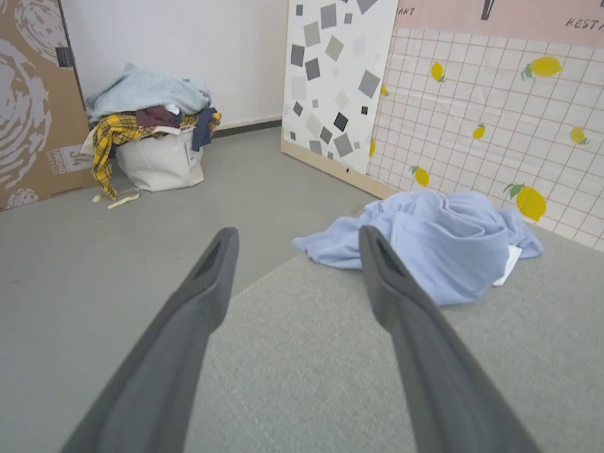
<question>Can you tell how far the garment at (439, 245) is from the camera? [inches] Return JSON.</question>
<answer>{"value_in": 12.1}</answer>
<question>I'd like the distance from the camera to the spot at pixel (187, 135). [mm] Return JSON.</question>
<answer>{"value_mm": 1146}</answer>
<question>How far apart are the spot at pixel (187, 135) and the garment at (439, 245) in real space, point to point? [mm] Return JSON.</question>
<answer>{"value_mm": 1081}</answer>
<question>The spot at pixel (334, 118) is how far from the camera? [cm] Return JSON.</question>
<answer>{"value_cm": 129.5}</answer>
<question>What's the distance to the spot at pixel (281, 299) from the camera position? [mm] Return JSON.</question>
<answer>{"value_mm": 341}</answer>
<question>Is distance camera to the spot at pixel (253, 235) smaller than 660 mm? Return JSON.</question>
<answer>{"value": false}</answer>
